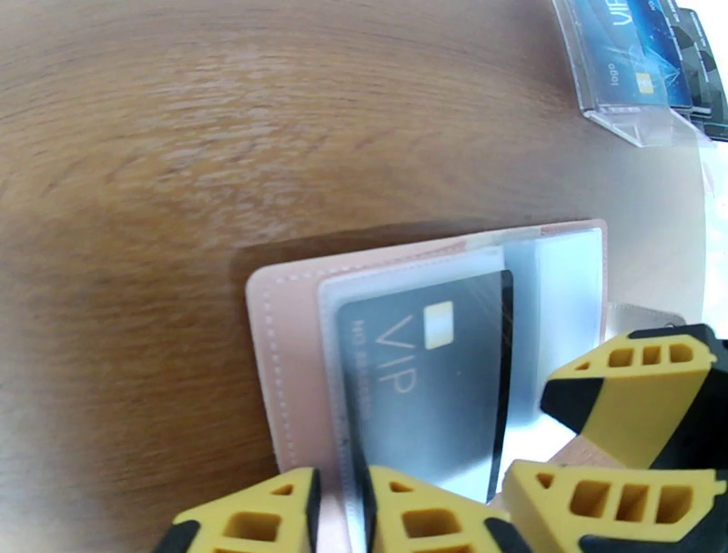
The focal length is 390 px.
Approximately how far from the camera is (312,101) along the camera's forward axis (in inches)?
3.17

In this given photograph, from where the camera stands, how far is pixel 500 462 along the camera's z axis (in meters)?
0.121

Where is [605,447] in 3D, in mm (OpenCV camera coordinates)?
(90, 56, 99)

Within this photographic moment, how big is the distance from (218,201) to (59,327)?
44mm

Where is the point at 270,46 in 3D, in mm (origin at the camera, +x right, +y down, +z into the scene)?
(-18, -55, 74)

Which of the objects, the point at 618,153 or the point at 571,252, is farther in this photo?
the point at 618,153

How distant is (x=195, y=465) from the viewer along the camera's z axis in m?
0.078

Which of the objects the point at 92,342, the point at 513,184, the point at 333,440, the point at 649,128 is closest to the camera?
the point at 92,342

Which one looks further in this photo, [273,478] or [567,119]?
[567,119]

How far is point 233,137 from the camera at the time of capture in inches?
2.92

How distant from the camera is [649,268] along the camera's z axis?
187 millimetres

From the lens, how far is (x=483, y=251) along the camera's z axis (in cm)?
10.6

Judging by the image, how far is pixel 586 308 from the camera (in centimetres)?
13.7

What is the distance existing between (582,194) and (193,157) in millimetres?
146

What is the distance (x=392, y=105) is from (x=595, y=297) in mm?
121

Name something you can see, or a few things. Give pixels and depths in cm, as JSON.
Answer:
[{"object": "card holder", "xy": [281, 364], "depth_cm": 8.2}, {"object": "black credit card", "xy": [429, 392], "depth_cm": 9.9}, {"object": "rack", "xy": [638, 81], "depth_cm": 11.5}]

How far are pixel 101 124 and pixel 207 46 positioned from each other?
0.029 m

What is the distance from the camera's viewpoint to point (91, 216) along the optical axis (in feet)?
0.206
